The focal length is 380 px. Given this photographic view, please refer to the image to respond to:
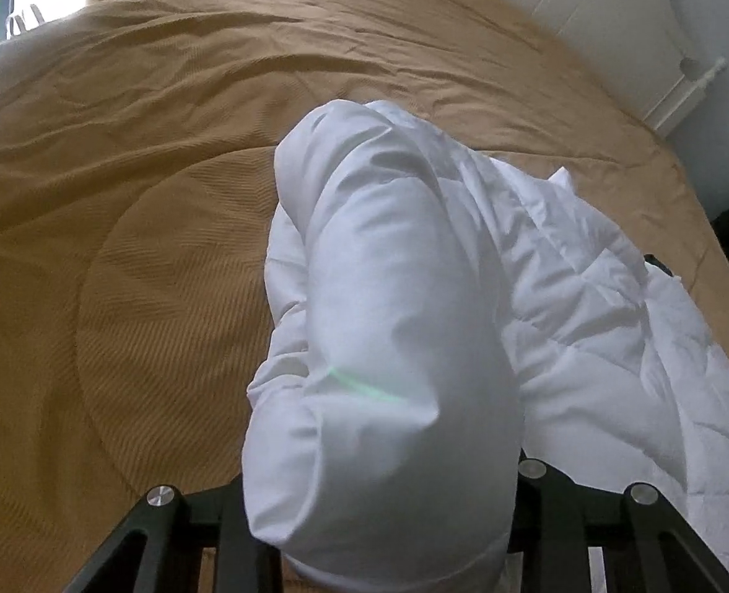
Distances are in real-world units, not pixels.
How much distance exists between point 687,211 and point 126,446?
115.0 cm

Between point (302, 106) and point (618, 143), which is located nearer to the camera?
point (302, 106)

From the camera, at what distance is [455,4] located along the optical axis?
2.496 ft

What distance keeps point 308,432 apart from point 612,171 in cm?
70.0

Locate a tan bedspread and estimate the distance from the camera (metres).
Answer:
(100, 191), 0.189 metres

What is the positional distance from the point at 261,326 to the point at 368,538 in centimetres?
14.5

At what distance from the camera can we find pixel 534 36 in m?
0.905

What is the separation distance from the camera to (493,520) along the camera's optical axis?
0.065 meters

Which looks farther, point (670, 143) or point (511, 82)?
point (670, 143)

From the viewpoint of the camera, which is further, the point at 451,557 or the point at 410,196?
the point at 410,196

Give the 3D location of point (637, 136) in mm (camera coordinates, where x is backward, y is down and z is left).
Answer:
(-863, -493, -810)

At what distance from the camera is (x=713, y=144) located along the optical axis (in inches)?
41.49

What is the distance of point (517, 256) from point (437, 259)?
0.494 ft

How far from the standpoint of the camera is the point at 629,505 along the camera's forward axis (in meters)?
0.059

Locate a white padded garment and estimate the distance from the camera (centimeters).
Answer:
(397,315), 7.8 centimeters

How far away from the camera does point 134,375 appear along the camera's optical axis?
0.503 ft

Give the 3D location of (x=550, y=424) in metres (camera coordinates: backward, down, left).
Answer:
(-0.177, 0.068, -0.097)

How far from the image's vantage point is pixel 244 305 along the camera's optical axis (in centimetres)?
19.5

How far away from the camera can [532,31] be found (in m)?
0.915
